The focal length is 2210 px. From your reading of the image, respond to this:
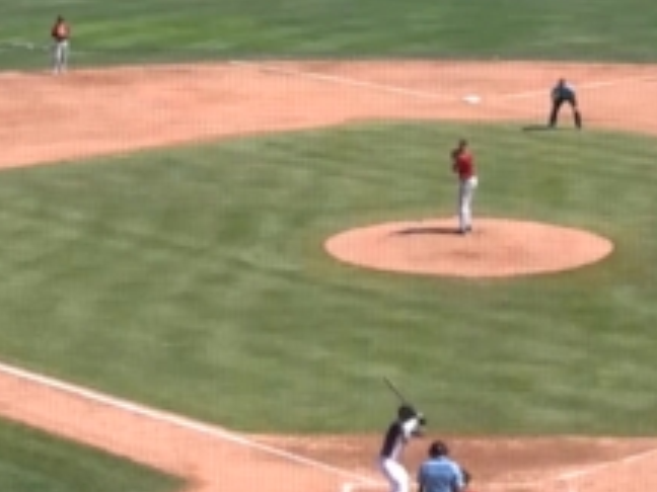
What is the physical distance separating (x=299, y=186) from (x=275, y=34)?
70.1 feet

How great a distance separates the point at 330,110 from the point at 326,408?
2229 cm

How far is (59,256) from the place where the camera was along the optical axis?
32.6 meters

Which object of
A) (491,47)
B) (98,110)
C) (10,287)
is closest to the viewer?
(10,287)

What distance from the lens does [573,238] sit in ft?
109

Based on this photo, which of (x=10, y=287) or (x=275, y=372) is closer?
(x=275, y=372)

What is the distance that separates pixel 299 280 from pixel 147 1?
1387 inches

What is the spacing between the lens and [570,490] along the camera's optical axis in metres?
21.5

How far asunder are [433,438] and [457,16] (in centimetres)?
3958

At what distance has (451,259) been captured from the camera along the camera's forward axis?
3173 centimetres

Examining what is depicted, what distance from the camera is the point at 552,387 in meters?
25.3

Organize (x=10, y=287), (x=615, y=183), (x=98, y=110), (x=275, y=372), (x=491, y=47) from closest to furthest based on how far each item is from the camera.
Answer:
(x=275, y=372) < (x=10, y=287) < (x=615, y=183) < (x=98, y=110) < (x=491, y=47)

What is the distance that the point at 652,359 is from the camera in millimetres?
26493

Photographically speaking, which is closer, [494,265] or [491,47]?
[494,265]

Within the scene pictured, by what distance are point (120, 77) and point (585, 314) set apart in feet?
82.8

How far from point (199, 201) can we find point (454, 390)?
1211 centimetres

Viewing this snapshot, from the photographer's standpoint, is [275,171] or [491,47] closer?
[275,171]

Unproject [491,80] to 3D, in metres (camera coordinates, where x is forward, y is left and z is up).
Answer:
(50.81, -3.74, 3.82)

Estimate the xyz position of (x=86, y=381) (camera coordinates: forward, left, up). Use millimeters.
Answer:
(26033, 2803, -1577)

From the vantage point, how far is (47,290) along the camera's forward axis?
30610 mm

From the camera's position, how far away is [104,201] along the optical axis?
3671 centimetres

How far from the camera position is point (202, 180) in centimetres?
3838

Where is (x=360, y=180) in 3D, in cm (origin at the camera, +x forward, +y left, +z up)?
(3822, -56, 113)
